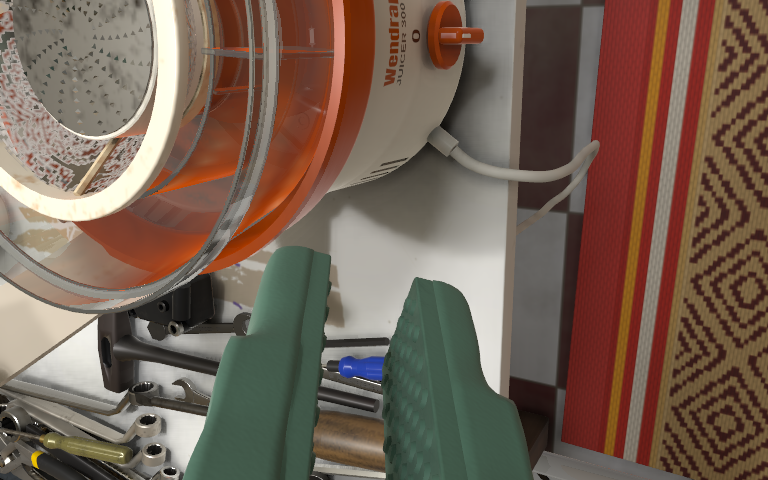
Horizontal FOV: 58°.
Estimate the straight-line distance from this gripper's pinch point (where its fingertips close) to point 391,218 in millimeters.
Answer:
262

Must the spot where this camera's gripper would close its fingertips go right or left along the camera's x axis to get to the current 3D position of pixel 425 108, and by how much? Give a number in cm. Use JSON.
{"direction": "right", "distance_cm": 2.5}

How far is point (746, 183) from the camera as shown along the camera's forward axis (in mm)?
668

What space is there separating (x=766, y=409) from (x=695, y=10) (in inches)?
16.07

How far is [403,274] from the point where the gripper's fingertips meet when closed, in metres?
0.27

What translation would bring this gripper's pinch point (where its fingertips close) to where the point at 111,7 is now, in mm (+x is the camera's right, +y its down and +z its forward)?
(-88, -87, 90)

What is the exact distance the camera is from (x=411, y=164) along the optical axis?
0.39 meters

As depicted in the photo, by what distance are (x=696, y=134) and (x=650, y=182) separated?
64mm

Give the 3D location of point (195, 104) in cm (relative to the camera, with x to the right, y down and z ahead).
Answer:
(-7.2, -5.1, 26.2)

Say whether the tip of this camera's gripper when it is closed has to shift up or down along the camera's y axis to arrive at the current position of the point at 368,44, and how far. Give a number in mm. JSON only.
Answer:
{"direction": "up", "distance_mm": 76}

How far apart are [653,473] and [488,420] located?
0.79 m

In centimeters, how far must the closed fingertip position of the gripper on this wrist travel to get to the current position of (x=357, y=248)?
27.8

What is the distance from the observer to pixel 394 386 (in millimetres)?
119

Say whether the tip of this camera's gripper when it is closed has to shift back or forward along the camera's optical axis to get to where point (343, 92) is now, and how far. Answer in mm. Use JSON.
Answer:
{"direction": "forward", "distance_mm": 84}

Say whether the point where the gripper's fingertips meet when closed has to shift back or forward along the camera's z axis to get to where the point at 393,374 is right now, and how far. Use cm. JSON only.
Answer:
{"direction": "back", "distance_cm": 2.4}

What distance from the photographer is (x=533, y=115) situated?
75.5 centimetres

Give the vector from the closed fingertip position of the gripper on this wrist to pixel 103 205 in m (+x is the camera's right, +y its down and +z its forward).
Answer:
(-0.091, -0.019, 0.092)

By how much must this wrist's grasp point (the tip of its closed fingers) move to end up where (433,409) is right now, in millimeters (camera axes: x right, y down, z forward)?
(12, 16, -52)

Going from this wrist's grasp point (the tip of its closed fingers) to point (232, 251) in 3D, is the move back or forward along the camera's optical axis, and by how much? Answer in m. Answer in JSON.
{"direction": "forward", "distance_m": 0.132}

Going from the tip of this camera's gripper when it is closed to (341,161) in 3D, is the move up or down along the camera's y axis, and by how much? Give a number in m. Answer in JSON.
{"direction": "up", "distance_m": 0.037}
